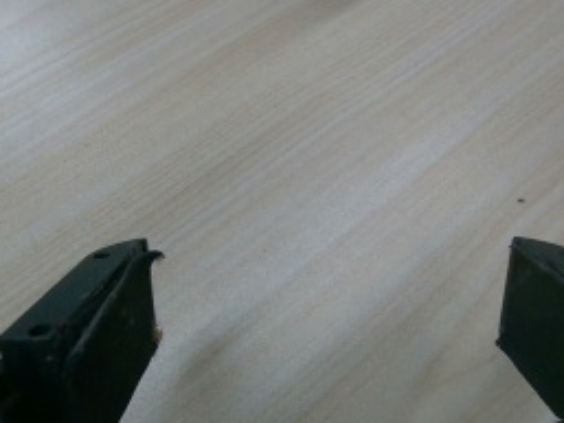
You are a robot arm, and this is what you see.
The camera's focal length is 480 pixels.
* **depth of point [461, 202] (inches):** 5.6
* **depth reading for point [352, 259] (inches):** 5.3
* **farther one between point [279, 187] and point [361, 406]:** point [279, 187]
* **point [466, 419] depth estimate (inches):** 4.5
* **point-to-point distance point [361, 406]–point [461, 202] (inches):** 2.6
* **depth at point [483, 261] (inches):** 5.2
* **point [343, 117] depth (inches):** 6.2
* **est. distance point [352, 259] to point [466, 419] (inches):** 2.0
